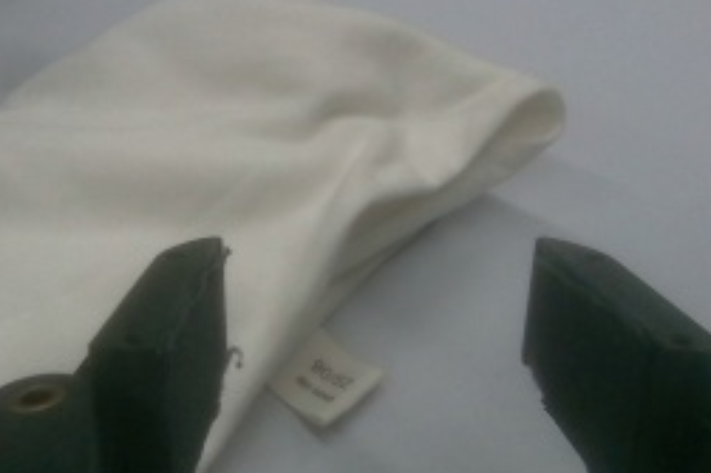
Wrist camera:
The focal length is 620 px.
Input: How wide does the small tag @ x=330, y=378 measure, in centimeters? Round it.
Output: 2cm
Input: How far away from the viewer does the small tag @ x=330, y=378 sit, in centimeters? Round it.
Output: 16cm
